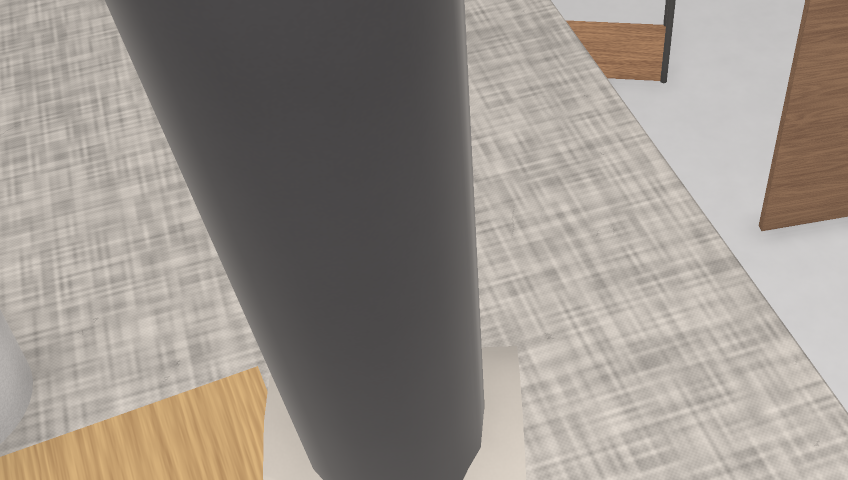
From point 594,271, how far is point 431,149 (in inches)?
16.36

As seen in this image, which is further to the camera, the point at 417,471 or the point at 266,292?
the point at 417,471

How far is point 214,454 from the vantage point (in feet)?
1.683

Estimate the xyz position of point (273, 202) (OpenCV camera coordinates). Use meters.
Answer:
(-0.023, -0.006, 0.169)

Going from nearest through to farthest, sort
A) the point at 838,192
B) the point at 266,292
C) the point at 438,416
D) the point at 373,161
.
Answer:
1. the point at 373,161
2. the point at 266,292
3. the point at 438,416
4. the point at 838,192

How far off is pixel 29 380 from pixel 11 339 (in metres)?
0.028

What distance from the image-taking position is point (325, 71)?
0.470 feet

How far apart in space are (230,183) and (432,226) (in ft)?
0.123

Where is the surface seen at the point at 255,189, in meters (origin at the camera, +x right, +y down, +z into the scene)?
(-0.025, -0.008, 0.167)

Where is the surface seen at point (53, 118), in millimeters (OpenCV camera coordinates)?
(-233, -77, 700)

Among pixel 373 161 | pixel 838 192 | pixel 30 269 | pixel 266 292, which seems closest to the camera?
pixel 373 161

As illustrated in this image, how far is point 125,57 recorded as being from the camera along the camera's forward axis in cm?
74.1

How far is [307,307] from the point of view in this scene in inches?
7.81

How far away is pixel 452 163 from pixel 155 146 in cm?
51.9

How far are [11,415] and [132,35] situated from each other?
424mm

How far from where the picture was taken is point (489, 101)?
68.2cm

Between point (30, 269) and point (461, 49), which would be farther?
point (30, 269)

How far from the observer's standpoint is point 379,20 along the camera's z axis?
141mm

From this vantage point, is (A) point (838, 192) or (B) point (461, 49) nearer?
(B) point (461, 49)

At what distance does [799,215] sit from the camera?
72.69 inches

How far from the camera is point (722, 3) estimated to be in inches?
91.80

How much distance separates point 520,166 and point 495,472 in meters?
0.354

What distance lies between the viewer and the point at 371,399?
0.768 ft
